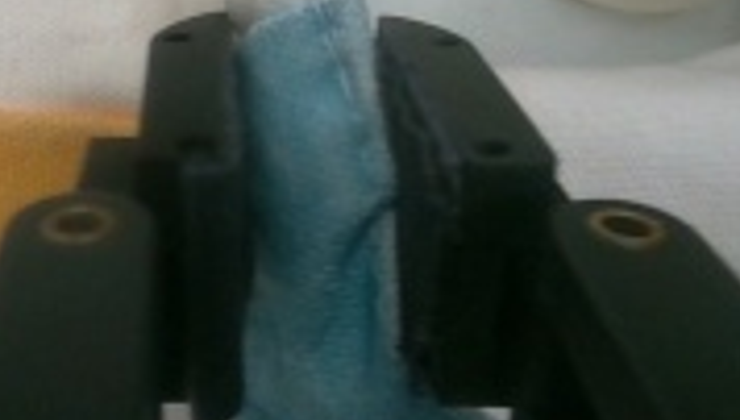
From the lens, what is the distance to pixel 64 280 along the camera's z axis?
69mm

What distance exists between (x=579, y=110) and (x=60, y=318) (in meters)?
0.09

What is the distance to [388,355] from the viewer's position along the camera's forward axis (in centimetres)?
10.0

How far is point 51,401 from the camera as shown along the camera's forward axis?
5.8 cm

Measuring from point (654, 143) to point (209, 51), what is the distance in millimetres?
62

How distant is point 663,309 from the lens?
73 millimetres

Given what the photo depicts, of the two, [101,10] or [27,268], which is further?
[101,10]

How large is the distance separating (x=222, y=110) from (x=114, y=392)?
37mm

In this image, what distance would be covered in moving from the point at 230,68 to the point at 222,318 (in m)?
0.03

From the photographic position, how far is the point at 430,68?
0.10 meters

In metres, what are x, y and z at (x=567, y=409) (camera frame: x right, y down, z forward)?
(0.017, 0.017, 0.083)

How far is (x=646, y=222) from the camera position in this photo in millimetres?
85

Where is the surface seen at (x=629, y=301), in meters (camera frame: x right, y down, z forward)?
(0.020, 0.007, 0.074)

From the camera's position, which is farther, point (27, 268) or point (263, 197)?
point (263, 197)

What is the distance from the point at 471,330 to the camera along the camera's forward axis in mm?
92

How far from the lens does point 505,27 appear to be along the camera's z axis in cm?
18.5

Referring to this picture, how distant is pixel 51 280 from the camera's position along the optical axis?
69 millimetres

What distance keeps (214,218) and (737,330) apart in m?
0.04

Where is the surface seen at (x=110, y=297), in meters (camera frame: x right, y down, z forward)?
(-0.020, 0.007, 0.068)

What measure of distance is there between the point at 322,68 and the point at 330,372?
0.03 m
